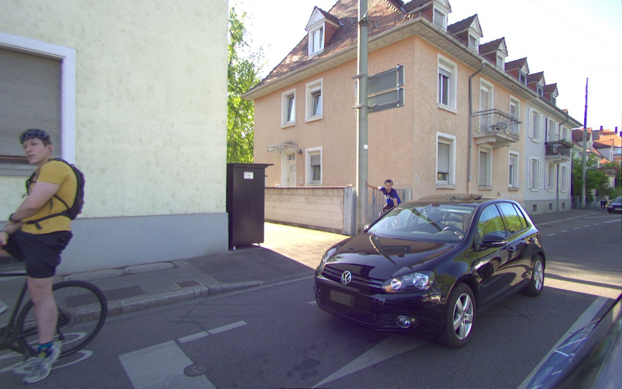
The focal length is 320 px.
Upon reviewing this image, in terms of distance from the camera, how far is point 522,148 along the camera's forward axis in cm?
1984

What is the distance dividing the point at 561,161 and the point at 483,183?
15277mm

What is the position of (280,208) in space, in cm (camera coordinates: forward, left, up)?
(1284, 107, -70)

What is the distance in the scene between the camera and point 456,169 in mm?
14285

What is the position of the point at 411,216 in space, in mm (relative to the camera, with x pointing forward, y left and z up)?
(5165, -1683, -395)

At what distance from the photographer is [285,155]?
18.6m

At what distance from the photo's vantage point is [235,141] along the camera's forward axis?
91.6 feet

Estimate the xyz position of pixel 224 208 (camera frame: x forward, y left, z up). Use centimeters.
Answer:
(720, 185, -39)

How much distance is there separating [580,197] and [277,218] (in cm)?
3327

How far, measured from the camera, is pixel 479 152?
15.9 metres

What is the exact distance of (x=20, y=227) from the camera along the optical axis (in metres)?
2.77

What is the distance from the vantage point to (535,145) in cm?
2140

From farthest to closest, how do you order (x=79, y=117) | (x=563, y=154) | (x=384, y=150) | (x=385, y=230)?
(x=563, y=154) → (x=384, y=150) → (x=79, y=117) → (x=385, y=230)

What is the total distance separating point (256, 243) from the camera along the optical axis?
26.9ft

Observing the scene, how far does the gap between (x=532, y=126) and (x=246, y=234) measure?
70.5 feet

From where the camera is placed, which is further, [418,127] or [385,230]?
[418,127]

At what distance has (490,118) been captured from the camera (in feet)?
55.8

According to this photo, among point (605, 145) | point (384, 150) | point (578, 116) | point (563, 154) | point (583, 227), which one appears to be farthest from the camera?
point (605, 145)

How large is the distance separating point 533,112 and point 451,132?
1129 centimetres

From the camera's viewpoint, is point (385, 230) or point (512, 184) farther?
point (512, 184)

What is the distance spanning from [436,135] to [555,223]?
8.71m

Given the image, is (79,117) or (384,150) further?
(384,150)

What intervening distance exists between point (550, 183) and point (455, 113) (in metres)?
15.2
